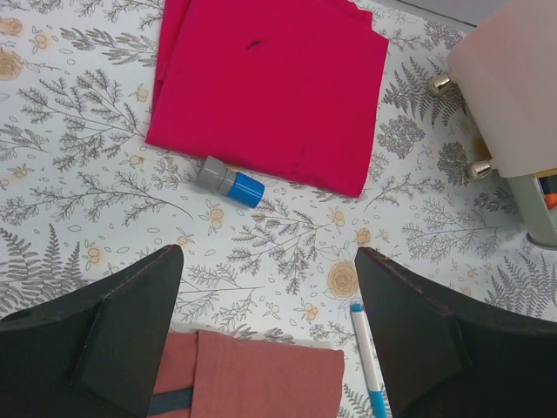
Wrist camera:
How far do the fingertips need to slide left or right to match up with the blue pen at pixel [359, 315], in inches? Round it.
4 in to the right
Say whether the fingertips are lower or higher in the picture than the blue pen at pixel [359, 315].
higher
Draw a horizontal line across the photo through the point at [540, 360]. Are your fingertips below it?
no
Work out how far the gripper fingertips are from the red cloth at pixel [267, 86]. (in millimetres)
263 mm
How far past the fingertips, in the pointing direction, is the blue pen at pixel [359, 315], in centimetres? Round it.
7 cm
